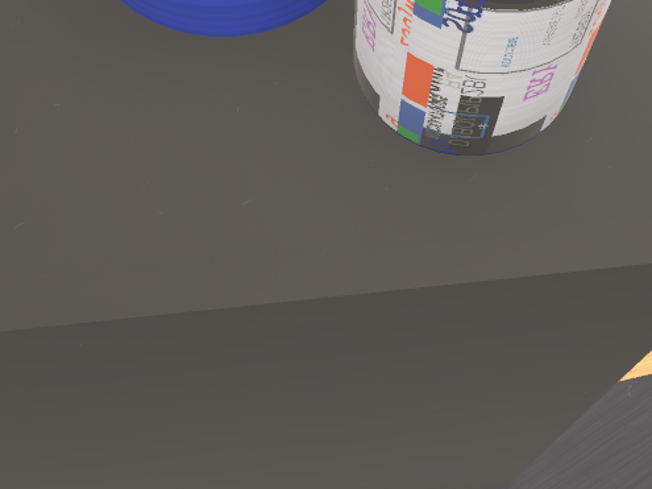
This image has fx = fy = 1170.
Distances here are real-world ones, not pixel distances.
dist the spot at 232,148 to the spot at 647,75: 12.5 centimetres.
direct distance the spot at 298,187–the spot at 50,231: 7.1 centimetres.
the spot at 597,273 observed depth: 33.1 centimetres.
true distance the spot at 597,273 to the spot at 121,69: 15.1 centimetres.
camera range to the spot at 121,69: 34.8 centimetres.
